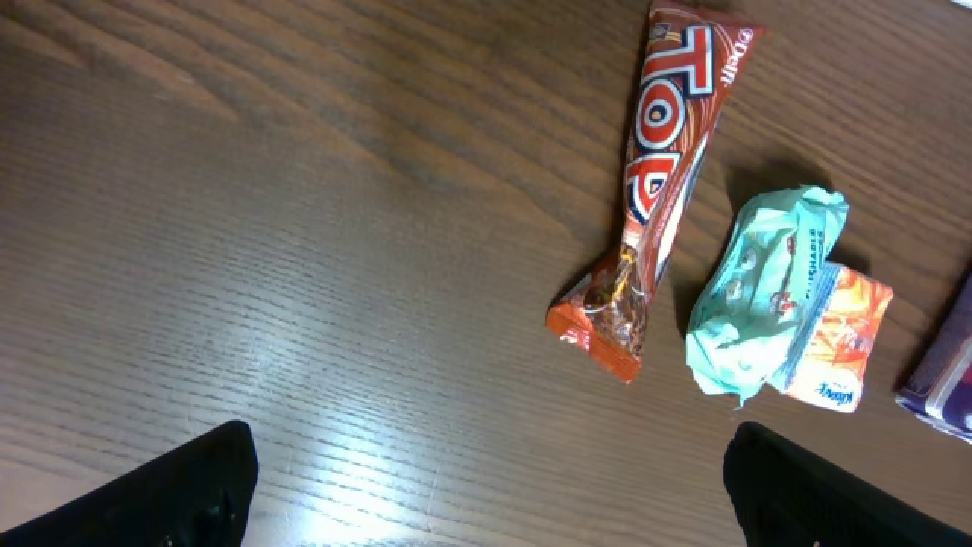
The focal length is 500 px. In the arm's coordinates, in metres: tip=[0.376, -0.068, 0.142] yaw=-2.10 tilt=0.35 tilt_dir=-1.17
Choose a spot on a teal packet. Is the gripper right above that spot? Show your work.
Teal packet: at (751, 309)
Going straight down, the gripper lands at: (420, 289)
Offset right in the picture ≈ 0.161 m
Offset up in the picture ≈ -0.008 m
Picture right, in the arm's axes = (cos(yaw), sin(yaw)) = (cos(-2.10), sin(-2.10)) = (-0.505, -0.863)
Picture up, in the arm's axes = (-sin(yaw), cos(yaw)) = (0.863, -0.505)
Move = offset right * picture right + offset up * picture up = 0.161 * (-0.505, -0.863) + (-0.008) * (0.863, -0.505) = (-0.088, -0.135) m
Goal = tip + move = (0.376, -0.068) + (-0.088, -0.135) = (0.288, -0.203) m
Distance to move = sqrt((-0.088)^2 + (-0.135)^2) = 0.161 m
Lined up (within 0.02 m)? 0.161 >= 0.02, so no
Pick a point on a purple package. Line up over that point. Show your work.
Purple package: at (936, 392)
Going straight down, the gripper lands at: (420, 289)
Offset right in the picture ≈ 0.308 m
Offset up in the picture ≈ -0.068 m
Picture right, in the arm's axes = (cos(yaw), sin(yaw)) = (cos(-2.10), sin(-2.10)) = (-0.505, -0.863)
Picture up, in the arm's axes = (-sin(yaw), cos(yaw)) = (0.863, -0.505)
Move = offset right * picture right + offset up * picture up = 0.308 * (-0.505, -0.863) + (-0.068) * (0.863, -0.505) = (-0.214, -0.231) m
Goal = tip + move = (0.376, -0.068) + (-0.214, -0.231) = (0.162, -0.299) m
Distance to move = sqrt((-0.214)^2 + (-0.231)^2) = 0.315 m
Already lined up (within 0.02 m)? 0.315 >= 0.02, so no
